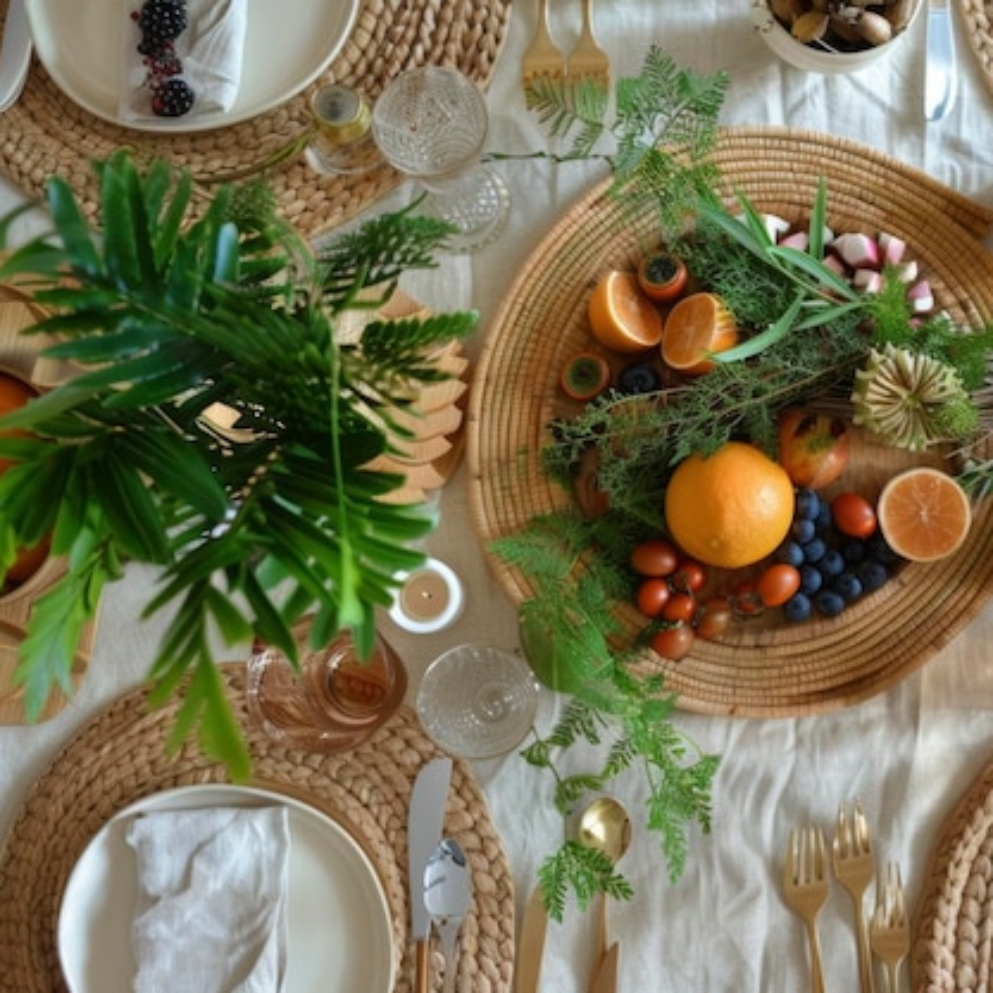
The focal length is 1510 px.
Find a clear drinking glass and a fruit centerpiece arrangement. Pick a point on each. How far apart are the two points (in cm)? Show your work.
Clear drinking glass: at (444, 151), depth ≈ 108.5 cm
Fruit centerpiece arrangement: at (756, 439), depth ≈ 103.5 cm
Difference across the image ≈ 30.5 cm
Depth difference = 108.5 - 103.5 = 5.0 cm
Straight-line distance = √(difference across the image² + depth difference²) = √(30.5² + 5.0²) = 30.9 cm
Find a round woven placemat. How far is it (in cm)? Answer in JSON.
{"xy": [563, 334], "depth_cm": 107.7}
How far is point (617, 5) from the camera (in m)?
1.126
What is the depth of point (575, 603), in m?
1.026
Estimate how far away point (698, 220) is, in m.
1.065
